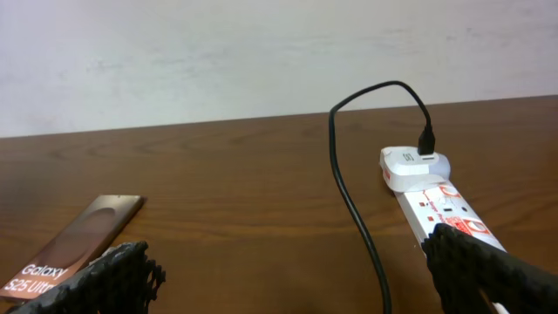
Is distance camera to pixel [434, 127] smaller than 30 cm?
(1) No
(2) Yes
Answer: (1)
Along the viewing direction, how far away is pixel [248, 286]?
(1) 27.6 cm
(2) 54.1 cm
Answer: (1)
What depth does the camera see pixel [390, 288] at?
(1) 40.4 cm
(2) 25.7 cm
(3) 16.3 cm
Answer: (2)
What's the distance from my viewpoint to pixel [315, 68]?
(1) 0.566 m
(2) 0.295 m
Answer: (1)
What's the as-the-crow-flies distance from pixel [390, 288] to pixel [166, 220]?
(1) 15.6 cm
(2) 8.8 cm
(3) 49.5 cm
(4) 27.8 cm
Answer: (4)
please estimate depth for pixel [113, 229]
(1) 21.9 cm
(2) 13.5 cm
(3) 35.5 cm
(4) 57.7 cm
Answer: (3)
